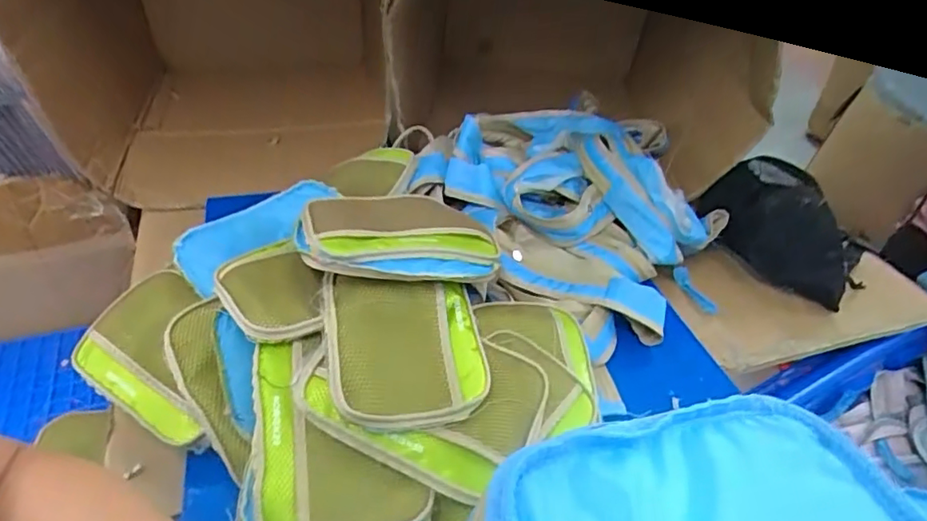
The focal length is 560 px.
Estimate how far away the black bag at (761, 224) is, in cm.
84.0
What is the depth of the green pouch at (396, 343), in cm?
49.4
